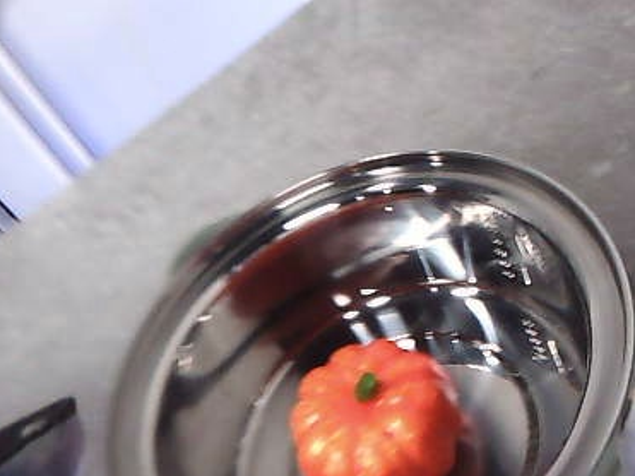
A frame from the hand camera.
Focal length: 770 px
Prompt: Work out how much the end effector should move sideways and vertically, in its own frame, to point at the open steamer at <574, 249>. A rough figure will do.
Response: right by 10 cm; down by 4 cm

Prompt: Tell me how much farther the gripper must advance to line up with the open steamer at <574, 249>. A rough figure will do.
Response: 20 cm

